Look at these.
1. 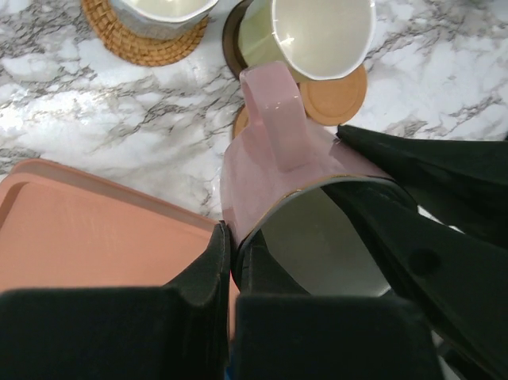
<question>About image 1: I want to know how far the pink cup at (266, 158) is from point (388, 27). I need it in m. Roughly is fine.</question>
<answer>About 0.33 m.</answer>
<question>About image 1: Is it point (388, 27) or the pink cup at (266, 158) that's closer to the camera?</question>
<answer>The pink cup at (266, 158).</answer>
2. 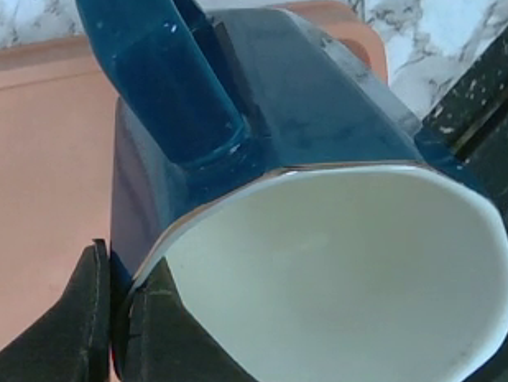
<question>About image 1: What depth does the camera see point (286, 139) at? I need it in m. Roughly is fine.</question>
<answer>About 0.11 m.</answer>
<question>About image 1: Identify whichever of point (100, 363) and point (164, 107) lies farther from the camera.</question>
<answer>Point (164, 107).</answer>
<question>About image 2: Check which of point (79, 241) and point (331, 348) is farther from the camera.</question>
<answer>Point (79, 241).</answer>
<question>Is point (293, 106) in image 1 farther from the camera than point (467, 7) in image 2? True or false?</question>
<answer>False.</answer>
